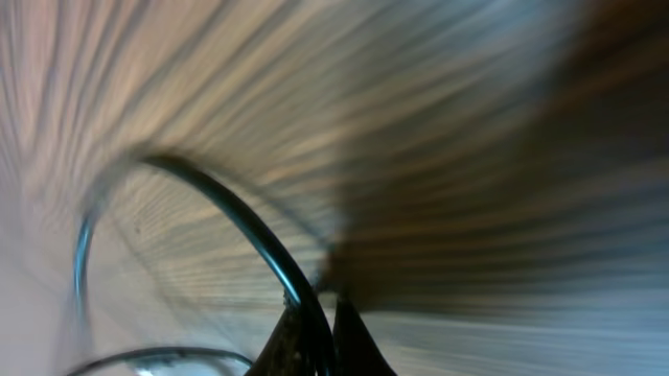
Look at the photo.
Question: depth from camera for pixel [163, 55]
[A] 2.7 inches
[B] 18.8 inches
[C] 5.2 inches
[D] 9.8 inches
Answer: A

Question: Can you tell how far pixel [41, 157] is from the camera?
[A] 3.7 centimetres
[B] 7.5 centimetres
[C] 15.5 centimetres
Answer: C

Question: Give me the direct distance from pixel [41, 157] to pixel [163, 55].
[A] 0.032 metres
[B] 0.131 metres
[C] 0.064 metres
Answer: B

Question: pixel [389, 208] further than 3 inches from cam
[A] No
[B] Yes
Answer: A

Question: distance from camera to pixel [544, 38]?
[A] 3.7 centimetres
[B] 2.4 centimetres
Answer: A

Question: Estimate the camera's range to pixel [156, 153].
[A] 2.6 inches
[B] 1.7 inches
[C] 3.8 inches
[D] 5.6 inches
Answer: C

